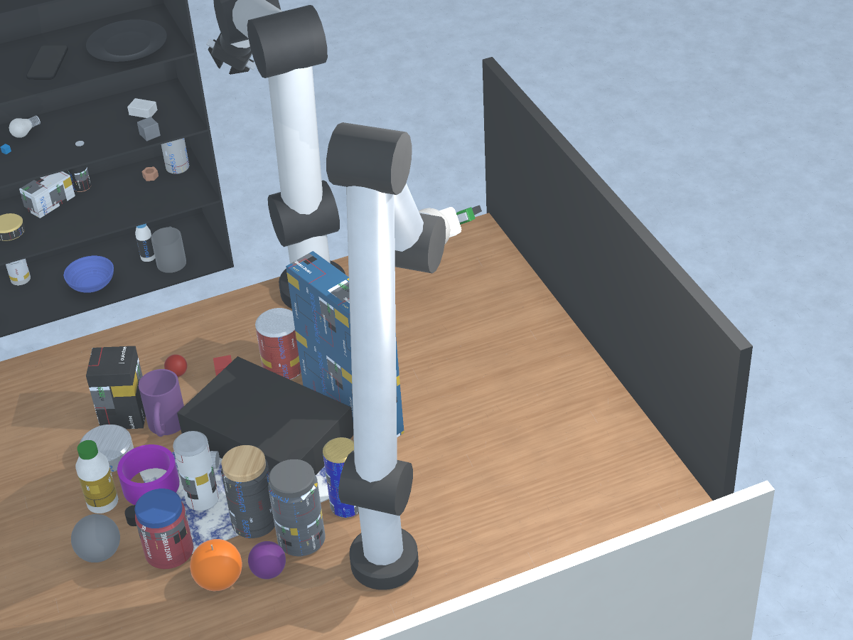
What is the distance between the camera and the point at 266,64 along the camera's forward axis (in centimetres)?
232.2

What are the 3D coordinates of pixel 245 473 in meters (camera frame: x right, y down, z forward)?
(-0.269, 0.229, 2.224)

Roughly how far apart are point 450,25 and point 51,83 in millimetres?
1873

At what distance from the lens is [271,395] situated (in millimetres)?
2462

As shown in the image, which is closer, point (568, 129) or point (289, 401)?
point (289, 401)

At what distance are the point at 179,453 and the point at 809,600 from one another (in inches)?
65.90

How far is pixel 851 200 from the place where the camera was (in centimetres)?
440.6

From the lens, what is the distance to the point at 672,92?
4884 millimetres

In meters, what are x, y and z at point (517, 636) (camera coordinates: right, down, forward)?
(0.129, 0.451, 2.129)

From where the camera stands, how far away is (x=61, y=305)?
13.831 feet

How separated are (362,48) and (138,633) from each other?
330.8 cm

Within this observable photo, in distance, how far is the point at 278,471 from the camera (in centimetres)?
222.2

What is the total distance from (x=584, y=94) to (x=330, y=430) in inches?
108.16

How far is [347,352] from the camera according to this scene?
236.5cm

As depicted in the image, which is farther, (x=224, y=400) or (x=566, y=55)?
(x=566, y=55)

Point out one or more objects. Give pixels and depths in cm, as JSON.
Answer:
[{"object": "jar", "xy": [296, 508], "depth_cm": 221.0}]

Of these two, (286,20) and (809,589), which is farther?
(809,589)

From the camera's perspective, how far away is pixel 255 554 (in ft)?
7.315
